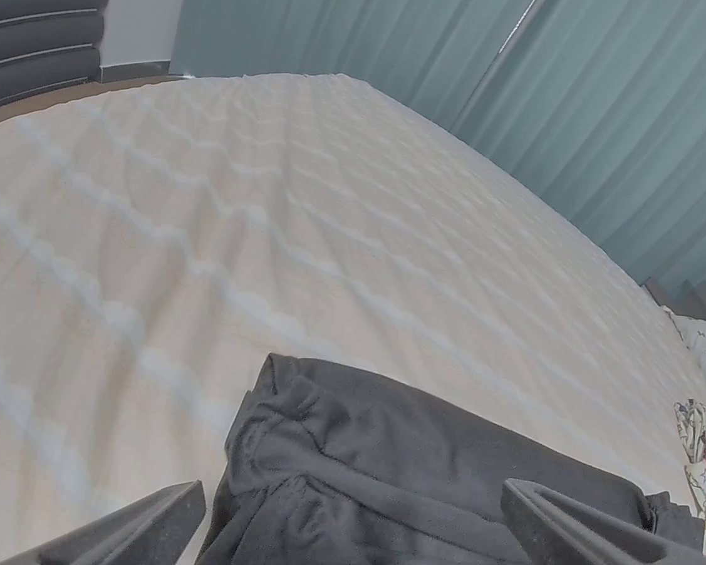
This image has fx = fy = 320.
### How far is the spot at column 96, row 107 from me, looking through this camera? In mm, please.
307

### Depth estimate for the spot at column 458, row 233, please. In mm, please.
473

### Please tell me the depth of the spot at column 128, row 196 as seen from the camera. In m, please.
0.250

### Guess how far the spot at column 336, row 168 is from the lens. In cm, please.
45.2

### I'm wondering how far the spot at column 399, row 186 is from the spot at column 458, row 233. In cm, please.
11.6

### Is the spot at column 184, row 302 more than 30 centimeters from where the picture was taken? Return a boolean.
False

